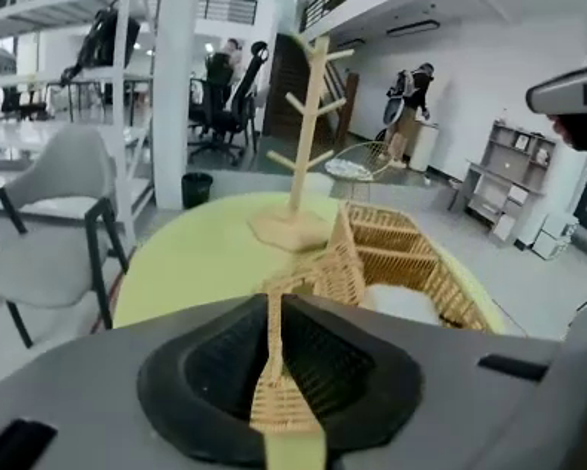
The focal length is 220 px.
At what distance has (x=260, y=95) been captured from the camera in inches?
84.93

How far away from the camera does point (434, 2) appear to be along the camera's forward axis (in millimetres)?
1879

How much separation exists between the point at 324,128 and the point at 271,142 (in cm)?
144.5

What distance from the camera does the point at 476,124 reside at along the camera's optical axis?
242.5cm

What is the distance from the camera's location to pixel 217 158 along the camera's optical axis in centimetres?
198.0

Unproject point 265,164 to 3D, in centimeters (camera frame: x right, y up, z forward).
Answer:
(-27.7, 69.5, 212.8)

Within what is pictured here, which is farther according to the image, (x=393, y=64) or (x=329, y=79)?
(x=329, y=79)

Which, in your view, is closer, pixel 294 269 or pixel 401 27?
pixel 294 269

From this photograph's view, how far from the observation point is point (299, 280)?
297 mm

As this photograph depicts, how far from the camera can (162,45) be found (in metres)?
0.97

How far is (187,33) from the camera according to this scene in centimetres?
97.9

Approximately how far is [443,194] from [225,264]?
3.08m

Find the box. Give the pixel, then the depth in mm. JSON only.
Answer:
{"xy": [428, 250], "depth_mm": 298}

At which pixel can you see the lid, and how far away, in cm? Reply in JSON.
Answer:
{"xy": [338, 269], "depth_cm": 26.0}

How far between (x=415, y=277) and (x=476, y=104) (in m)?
3.64

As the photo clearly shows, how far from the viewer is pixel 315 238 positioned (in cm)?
40.4

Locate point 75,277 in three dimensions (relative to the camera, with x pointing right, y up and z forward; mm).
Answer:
(-621, -159, 496)

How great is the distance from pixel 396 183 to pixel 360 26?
3348 mm

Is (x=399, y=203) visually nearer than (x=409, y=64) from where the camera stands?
Yes
